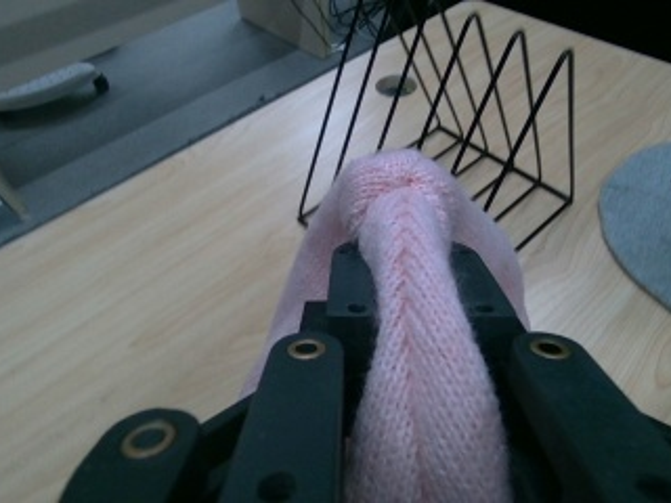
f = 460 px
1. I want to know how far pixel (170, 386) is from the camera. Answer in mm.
Estimated at 326 mm.
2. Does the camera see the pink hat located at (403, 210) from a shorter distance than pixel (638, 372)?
yep
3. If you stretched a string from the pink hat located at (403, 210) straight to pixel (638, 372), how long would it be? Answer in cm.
~29.1 cm
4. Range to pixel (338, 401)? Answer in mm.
The camera is 61 mm from pixel (338, 401).
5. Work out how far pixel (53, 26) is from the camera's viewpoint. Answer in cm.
It's about 115.7 cm away.
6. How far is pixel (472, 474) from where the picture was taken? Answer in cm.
6.7 cm from the camera.
